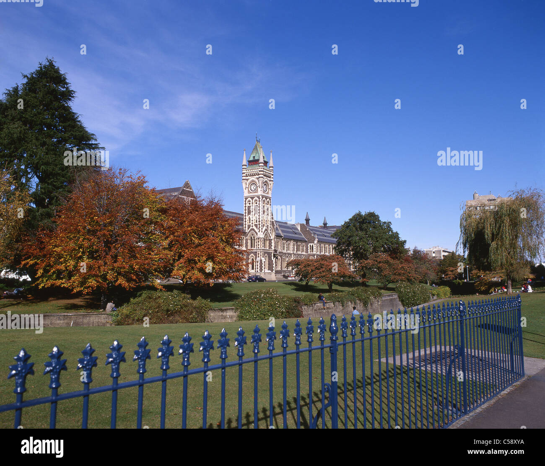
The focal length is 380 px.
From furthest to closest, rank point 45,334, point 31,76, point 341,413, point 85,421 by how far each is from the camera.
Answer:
point 31,76 > point 45,334 > point 341,413 > point 85,421

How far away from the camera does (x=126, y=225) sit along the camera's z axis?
2505 cm

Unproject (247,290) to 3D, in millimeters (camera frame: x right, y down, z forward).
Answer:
(-3115, 7029, 46750)

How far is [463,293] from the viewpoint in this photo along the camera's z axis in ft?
168

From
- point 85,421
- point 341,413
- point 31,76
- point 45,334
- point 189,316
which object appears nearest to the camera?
point 85,421

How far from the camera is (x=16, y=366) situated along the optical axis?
2.26 meters

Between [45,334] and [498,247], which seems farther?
[498,247]

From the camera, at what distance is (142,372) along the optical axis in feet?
9.20

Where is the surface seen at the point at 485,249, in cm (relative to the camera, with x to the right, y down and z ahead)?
(2113, 168, 3772)

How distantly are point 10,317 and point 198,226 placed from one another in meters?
13.8

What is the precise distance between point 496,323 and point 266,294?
1565 cm

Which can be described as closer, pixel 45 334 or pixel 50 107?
pixel 45 334

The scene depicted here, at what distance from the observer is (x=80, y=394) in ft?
7.98

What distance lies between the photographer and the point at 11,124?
29.0 meters

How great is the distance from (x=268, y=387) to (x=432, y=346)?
757 centimetres

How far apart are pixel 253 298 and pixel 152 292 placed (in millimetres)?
6108

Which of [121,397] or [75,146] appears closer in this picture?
[121,397]

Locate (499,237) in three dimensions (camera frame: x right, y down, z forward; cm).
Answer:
(2104, 45, 3528)

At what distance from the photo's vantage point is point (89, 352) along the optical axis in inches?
102

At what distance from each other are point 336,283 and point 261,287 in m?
16.2

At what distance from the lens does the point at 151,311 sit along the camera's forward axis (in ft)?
66.0

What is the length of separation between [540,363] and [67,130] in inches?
1354
